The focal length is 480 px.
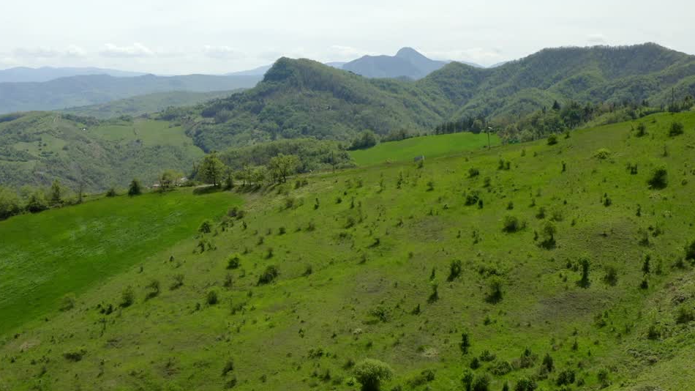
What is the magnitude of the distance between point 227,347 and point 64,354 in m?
22.7

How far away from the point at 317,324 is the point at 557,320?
25815 mm

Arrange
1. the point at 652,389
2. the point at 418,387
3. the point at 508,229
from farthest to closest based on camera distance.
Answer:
1. the point at 508,229
2. the point at 418,387
3. the point at 652,389

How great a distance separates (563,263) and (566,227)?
26.5 feet

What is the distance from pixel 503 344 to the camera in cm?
4601

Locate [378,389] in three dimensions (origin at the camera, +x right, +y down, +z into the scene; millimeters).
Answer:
(2707, 16960, 41161)

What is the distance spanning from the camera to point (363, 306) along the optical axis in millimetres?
57135

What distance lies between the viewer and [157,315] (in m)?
65.5

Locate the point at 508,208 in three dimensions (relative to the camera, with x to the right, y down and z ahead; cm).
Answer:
(2442, 206, 7321)

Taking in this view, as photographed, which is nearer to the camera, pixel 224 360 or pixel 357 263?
pixel 224 360

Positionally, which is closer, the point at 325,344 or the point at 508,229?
the point at 325,344

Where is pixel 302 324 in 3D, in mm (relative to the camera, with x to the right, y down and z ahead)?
(-5290, 15159, 55924)

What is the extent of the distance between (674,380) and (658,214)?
32879 millimetres

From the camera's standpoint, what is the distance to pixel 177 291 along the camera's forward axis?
72.6 metres

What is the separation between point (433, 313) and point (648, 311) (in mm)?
20770

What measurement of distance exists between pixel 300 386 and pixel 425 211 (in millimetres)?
42397

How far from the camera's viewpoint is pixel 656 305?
46.8m

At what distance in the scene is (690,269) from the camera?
5071cm

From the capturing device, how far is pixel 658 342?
41.4m

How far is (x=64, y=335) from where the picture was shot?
6503cm

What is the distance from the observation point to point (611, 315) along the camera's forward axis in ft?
154

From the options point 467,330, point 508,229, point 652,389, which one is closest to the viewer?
point 652,389

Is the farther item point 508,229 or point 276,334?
point 508,229
